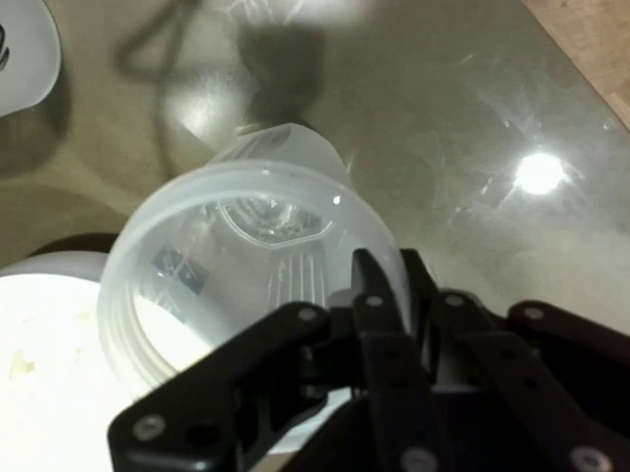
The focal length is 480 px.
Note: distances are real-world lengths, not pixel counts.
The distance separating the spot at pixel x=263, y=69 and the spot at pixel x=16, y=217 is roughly 172 mm.
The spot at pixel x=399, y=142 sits 259 mm from the camera.
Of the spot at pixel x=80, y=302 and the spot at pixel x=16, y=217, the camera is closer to the spot at pixel x=80, y=302.
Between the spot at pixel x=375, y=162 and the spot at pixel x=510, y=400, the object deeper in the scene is the spot at pixel x=375, y=162.
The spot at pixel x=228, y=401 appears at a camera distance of 91 mm.
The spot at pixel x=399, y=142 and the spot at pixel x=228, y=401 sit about 197 mm from each other.
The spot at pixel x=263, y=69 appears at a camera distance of 245 mm.
